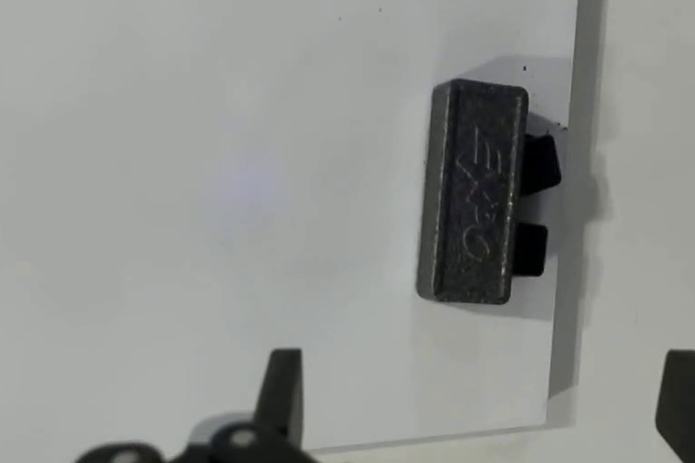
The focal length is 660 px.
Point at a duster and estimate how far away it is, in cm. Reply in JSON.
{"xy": [480, 192], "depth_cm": 37.8}
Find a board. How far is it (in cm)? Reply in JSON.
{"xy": [132, 198], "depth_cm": 33.3}
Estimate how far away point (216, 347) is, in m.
0.36
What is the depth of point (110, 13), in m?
0.32
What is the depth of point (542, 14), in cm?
42.2
